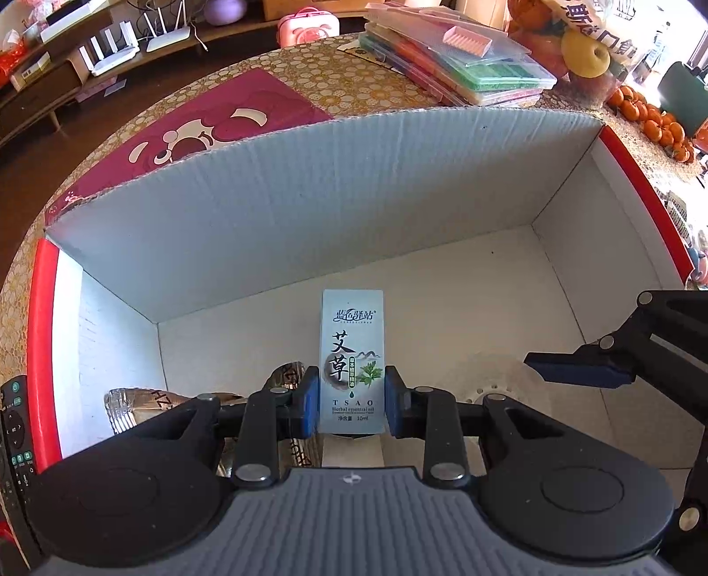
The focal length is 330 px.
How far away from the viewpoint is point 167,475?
0.052 metres

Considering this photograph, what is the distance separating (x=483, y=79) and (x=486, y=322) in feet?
0.697

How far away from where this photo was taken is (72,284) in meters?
0.100

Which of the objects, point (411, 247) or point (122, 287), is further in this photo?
point (411, 247)

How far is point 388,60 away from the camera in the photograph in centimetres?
29.8

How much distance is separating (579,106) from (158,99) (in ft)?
4.597

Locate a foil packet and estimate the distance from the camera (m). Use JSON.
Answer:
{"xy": [133, 406], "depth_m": 0.114}

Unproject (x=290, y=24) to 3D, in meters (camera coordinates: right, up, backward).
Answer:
(-0.223, 0.990, -0.902)

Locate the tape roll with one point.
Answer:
(482, 390)

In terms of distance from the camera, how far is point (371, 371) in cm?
14.4

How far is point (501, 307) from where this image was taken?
197mm

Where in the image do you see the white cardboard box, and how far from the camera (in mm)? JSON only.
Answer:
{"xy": [310, 191], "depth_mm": 131}

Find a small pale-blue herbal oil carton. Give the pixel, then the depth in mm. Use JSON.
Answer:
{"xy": [352, 355], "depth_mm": 147}

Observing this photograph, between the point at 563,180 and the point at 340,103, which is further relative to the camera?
the point at 340,103

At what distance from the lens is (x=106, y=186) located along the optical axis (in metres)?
0.207

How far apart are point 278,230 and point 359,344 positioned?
0.209ft

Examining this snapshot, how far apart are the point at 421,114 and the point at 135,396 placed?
0.165m

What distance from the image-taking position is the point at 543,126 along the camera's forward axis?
12.5cm

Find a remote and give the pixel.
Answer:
(16, 426)

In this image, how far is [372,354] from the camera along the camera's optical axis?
0.483 feet

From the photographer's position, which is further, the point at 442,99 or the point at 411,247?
the point at 442,99

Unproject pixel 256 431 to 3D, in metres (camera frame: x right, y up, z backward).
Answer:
(-0.023, -0.033, -0.074)
